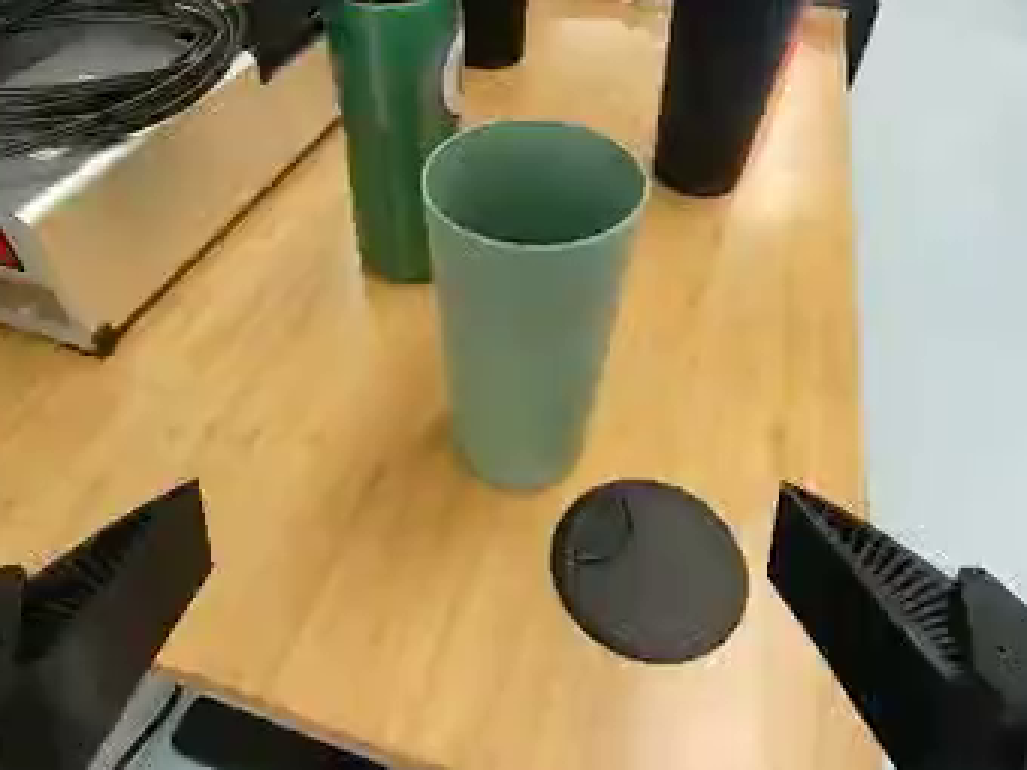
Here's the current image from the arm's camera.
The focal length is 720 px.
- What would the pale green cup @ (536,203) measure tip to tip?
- 17.4 cm
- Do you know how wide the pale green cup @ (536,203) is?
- 7.0 cm
